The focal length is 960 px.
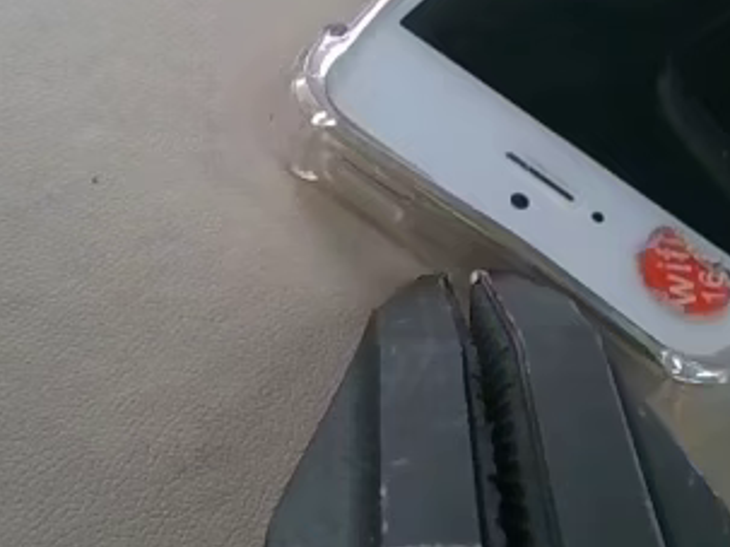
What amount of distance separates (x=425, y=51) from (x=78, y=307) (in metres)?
0.05

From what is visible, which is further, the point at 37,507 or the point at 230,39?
the point at 230,39

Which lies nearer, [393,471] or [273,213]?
[393,471]

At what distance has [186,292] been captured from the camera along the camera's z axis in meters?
0.10

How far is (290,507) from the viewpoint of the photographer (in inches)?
2.79

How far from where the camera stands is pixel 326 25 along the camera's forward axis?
0.12 meters

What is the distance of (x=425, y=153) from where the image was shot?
0.11 metres

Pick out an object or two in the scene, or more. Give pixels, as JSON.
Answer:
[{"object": "clear plastic phone case", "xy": [331, 143]}]

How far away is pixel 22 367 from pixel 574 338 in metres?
0.05

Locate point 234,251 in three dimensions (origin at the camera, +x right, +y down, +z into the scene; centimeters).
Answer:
(-1.4, -0.2, 10.5)

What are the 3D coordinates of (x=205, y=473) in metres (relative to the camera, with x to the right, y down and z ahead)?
(-0.015, 0.019, 0.090)

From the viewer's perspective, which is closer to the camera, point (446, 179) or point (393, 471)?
point (393, 471)

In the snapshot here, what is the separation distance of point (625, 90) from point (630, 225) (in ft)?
0.07

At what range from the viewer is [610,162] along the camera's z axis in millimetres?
112

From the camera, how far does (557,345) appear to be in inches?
3.13

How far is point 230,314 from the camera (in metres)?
0.10

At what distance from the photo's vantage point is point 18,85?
0.361ft

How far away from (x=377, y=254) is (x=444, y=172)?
1.2cm
